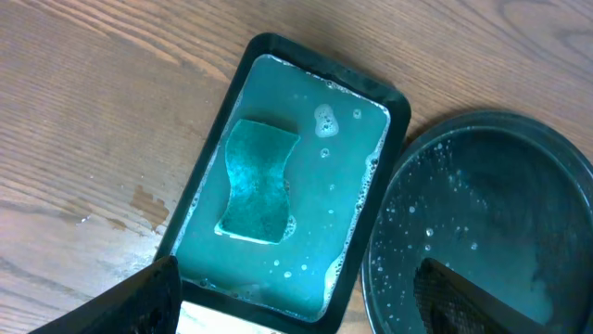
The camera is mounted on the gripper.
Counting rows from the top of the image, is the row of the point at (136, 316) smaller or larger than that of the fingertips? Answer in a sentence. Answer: The row number is larger for the point at (136, 316).
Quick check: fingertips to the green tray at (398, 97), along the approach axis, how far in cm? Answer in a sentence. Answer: Projected onto the approach axis, the distance from the fingertips to the green tray at (398, 97) comes to 26.1 cm.
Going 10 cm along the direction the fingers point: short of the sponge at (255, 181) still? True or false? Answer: true
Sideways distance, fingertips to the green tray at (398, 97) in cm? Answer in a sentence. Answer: With respect to the gripper tips, the lateral displacement of the green tray at (398, 97) is 11.1 cm to the right.
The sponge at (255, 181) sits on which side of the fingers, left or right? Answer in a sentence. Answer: The sponge at (255, 181) lies to the gripper's left.
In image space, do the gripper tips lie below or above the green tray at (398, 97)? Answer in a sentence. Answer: In the photo, the gripper tips are below the green tray at (398, 97).
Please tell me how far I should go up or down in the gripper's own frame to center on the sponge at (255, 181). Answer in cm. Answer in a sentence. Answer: For the arm to point straight at the sponge at (255, 181), its up/down shift in the gripper's frame is 7.4 cm down.
